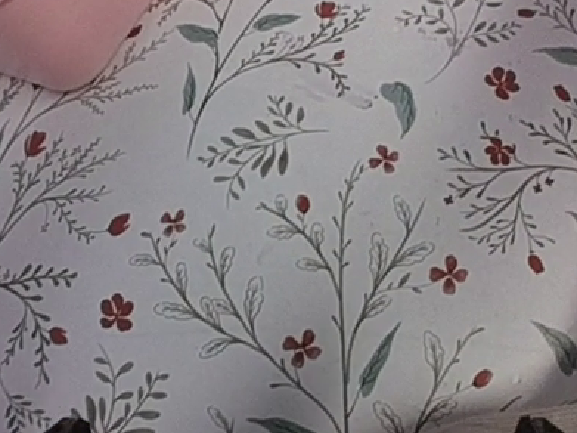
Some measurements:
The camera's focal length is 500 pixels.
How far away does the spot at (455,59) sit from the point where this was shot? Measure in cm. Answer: 21.7 cm
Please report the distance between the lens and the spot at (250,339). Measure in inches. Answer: 7.5 in
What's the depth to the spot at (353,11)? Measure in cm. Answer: 23.5 cm
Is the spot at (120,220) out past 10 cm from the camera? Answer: Yes
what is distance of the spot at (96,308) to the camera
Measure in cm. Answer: 20.4 cm
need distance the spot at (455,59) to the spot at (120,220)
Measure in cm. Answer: 16.9 cm
